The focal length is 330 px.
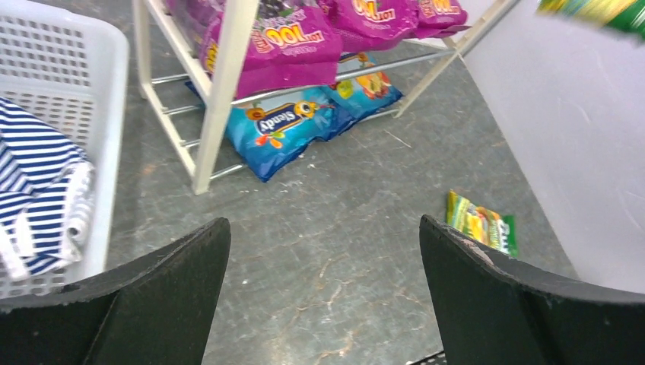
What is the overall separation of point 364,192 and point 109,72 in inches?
16.12

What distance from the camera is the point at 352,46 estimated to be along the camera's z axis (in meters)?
0.379

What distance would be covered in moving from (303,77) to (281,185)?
8.32 inches

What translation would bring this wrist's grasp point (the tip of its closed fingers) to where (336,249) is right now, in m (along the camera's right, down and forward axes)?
(0.015, 0.082, 0.358)

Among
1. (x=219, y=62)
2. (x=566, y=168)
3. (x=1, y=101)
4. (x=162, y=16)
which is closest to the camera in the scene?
(x=219, y=62)

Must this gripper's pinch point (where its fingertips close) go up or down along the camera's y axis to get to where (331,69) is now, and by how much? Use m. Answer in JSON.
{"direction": "up", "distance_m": 0.144}

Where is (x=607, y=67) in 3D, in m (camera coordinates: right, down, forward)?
(0.597, -0.249, 0.695)

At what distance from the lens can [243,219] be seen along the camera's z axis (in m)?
0.467

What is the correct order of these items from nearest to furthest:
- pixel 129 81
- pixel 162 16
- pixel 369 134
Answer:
1. pixel 162 16
2. pixel 129 81
3. pixel 369 134

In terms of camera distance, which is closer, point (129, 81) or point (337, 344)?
point (337, 344)

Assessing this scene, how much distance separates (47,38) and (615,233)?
1.035m

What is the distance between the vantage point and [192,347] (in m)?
0.106

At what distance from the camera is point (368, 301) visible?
49.0 cm

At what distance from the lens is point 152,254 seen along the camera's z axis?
100 millimetres

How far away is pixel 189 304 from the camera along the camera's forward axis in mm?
105

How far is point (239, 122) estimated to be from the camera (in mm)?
467

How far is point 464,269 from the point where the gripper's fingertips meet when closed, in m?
0.067

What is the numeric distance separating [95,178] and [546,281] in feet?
1.399

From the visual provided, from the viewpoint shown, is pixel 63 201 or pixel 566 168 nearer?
pixel 63 201

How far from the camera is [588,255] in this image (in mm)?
739

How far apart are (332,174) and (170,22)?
32.8 centimetres

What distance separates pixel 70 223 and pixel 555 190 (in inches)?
36.78

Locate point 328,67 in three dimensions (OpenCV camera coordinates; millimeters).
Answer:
(1, -127, 358)

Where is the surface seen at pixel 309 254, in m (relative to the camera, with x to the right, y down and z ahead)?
(-0.028, 0.104, 0.485)

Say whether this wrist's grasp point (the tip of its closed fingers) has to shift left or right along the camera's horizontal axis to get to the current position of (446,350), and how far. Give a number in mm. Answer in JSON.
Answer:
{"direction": "right", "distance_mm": 44}

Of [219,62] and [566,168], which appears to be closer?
[219,62]

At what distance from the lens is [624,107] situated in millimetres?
675
